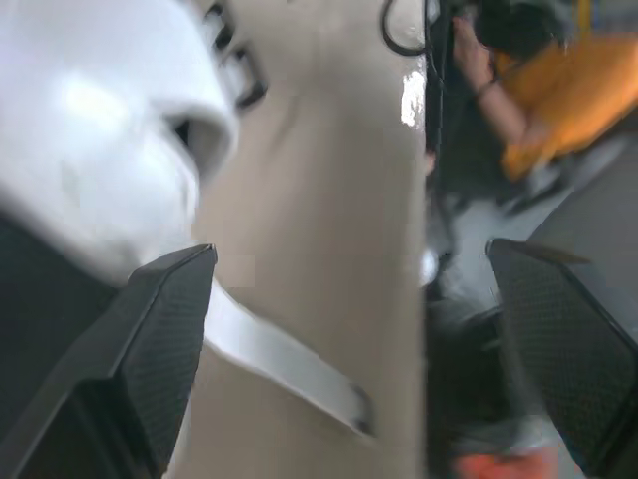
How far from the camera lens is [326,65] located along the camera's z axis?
12.60 inches

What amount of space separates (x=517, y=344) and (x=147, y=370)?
0.079 meters

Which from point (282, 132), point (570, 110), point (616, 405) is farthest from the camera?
point (570, 110)

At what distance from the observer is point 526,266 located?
0.085 metres

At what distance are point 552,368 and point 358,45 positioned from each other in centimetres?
35.0

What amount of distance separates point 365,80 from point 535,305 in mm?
295

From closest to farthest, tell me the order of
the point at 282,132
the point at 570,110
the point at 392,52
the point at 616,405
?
the point at 616,405 → the point at 282,132 → the point at 392,52 → the point at 570,110

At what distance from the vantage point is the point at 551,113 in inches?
36.11

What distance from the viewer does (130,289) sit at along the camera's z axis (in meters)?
0.071

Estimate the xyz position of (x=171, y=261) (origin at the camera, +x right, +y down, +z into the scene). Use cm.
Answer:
(-3.1, 0.5, 8.2)

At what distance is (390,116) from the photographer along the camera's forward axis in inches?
12.84

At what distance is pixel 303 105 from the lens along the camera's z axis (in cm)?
28.1

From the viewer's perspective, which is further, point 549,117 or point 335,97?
point 549,117

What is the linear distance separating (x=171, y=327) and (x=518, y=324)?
75 millimetres

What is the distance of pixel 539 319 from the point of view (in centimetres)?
8.1

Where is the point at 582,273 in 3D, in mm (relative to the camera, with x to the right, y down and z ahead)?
(49, 7, 73)

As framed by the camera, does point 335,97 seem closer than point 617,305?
No

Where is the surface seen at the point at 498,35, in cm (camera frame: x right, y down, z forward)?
(13.5, -15.3, 29.3)

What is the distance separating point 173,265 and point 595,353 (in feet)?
0.256

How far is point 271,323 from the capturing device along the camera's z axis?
180mm

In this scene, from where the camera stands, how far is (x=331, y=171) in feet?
0.855

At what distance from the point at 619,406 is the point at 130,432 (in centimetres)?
7.7

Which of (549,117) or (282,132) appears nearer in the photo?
(282,132)
